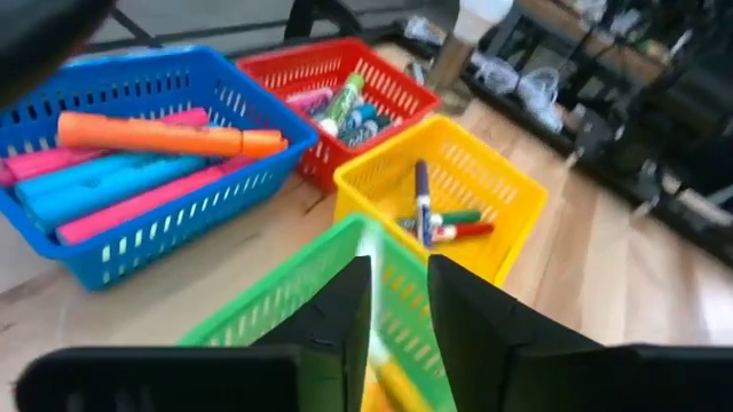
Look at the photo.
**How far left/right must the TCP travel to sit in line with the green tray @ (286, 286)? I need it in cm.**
left 4.8

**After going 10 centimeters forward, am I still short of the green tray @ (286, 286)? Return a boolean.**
false

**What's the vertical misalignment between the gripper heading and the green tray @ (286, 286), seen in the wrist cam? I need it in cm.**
down 3.7

